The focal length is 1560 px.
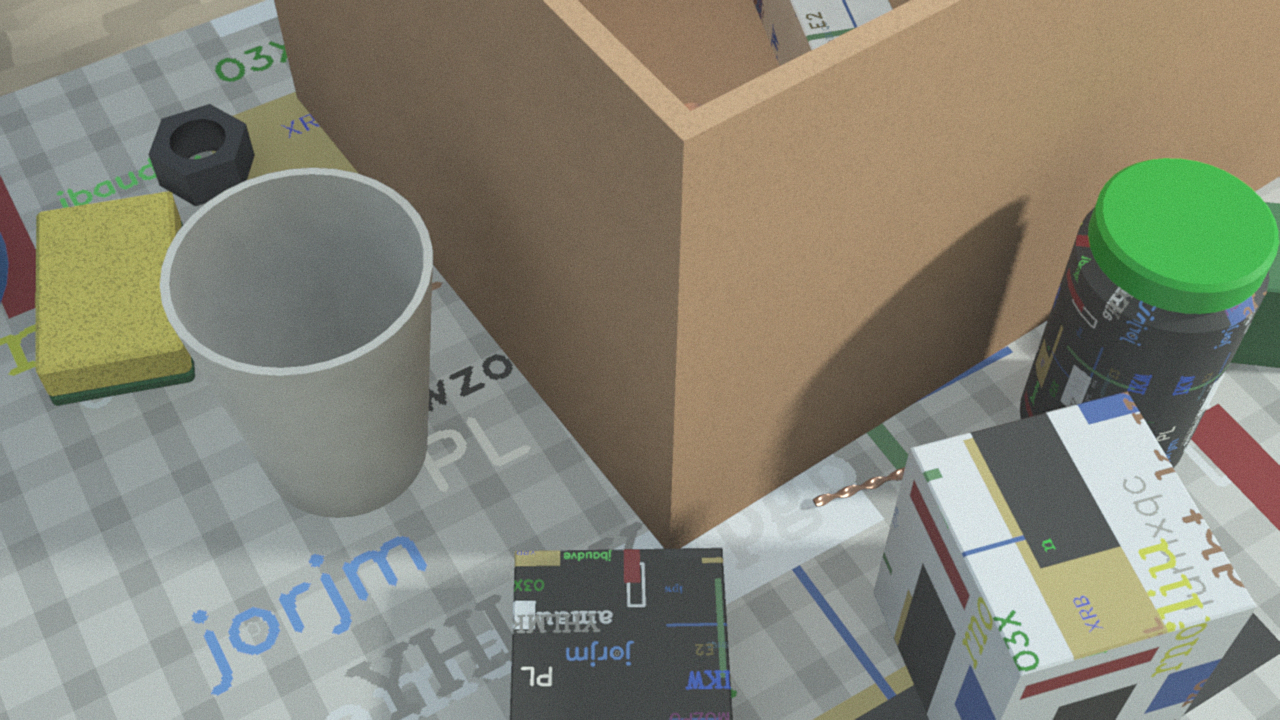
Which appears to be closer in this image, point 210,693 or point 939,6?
point 939,6

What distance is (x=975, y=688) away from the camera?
49.2 cm

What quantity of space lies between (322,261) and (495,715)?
17.9 centimetres

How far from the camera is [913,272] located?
546 millimetres

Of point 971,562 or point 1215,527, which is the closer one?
point 971,562

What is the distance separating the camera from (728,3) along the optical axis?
30.27 inches

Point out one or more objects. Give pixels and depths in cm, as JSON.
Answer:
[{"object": "jar", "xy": [1156, 296], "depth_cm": 51.2}, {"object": "box", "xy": [1056, 573], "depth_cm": 47.1}]

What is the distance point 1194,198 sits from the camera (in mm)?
527

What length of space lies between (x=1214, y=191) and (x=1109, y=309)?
0.054m

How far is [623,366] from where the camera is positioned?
20.90 inches

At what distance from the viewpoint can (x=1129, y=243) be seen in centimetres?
51.5

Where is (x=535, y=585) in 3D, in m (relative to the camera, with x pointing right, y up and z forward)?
(-0.037, -0.079, 0.548)

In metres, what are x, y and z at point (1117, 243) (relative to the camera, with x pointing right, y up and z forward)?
(0.158, 0.039, 0.515)

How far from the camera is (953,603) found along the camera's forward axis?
493 mm

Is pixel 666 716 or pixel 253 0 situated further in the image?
pixel 253 0

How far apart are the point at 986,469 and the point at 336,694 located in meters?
0.241

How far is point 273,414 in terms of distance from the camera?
52.3 cm

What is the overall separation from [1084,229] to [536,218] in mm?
191
